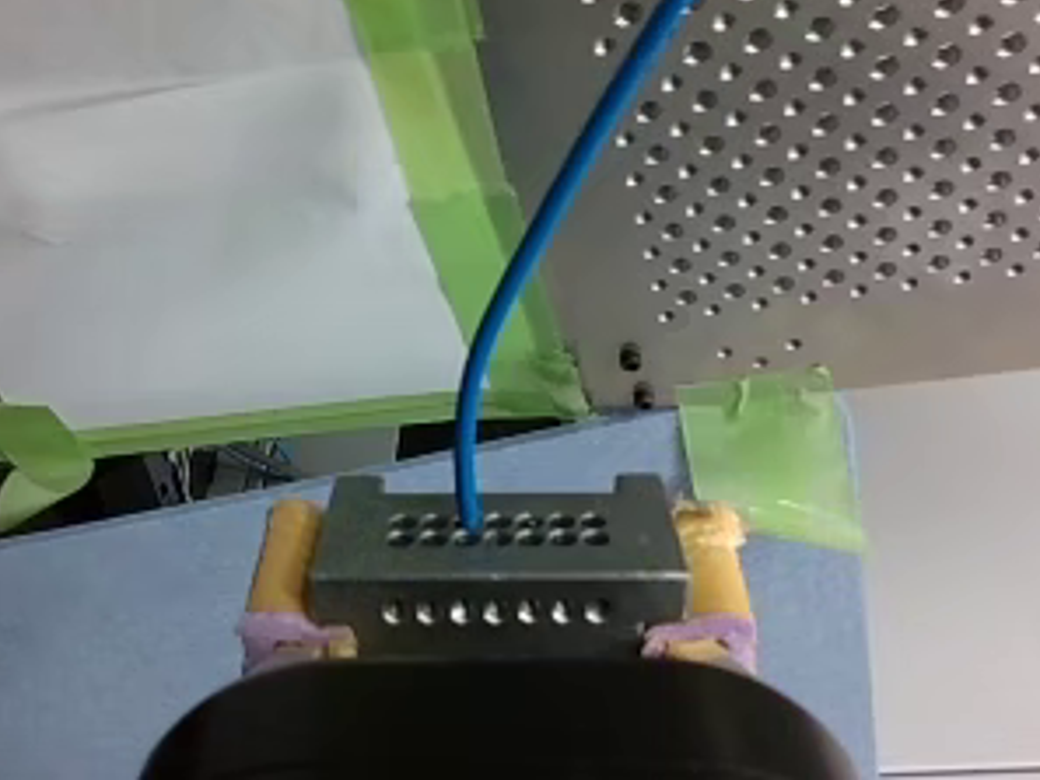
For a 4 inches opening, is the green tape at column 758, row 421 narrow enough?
Yep.
